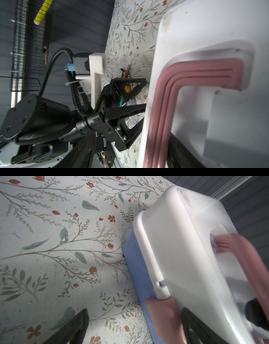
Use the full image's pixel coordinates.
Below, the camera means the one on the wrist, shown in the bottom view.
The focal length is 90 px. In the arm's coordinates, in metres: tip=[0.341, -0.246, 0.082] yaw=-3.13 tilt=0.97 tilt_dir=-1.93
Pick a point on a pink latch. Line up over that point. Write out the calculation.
Pink latch: at (164, 318)
Going straight down, the gripper lands at: (113, 311)
Gap right in the image ≈ 0.037 m
Gap up in the image ≈ -0.005 m
Image right, in the arm's axes = (cos(yaw), sin(yaw)) = (cos(-3.13), sin(-3.13)) = (-1.000, -0.012)
Image up, in the arm's axes = (-sin(yaw), cos(yaw)) = (0.012, -1.000)
Move = gap right × image right + gap up × image up = 0.037 × (-1.000, -0.012) + (-0.005) × (0.012, -1.000) = (-0.037, 0.005) m
Goal = tip + move = (0.341, -0.246) + (-0.037, 0.005) = (0.304, -0.241) m
Distance to move = √((-0.037)² + 0.005²) = 0.037 m
Lined up to begin with (within 0.02 m)? 0.037 ≥ 0.02, so no
